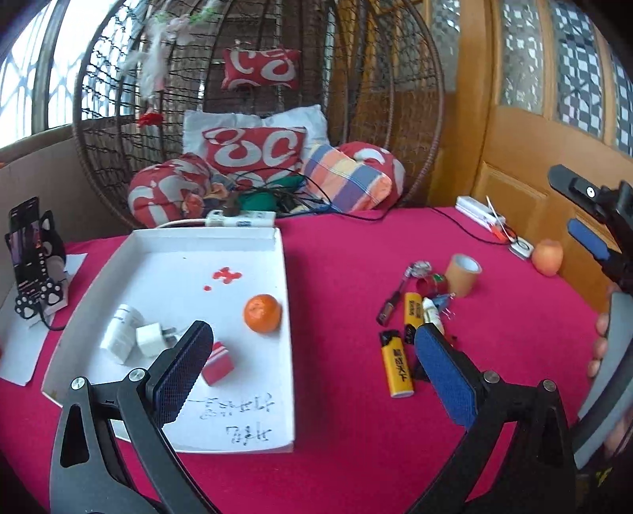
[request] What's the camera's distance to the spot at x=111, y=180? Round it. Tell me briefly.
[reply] Roughly 0.40 m.
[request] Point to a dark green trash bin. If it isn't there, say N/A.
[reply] N/A
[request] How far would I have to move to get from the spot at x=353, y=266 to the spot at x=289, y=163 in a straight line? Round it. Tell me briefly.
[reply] Estimated: 0.59 m.
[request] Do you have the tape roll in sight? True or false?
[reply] True
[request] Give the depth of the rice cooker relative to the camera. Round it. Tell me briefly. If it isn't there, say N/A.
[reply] N/A
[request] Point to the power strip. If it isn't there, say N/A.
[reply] x=240, y=218
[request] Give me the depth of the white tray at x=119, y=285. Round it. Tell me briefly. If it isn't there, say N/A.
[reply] The white tray at x=119, y=285 sits about 0.27 m away.
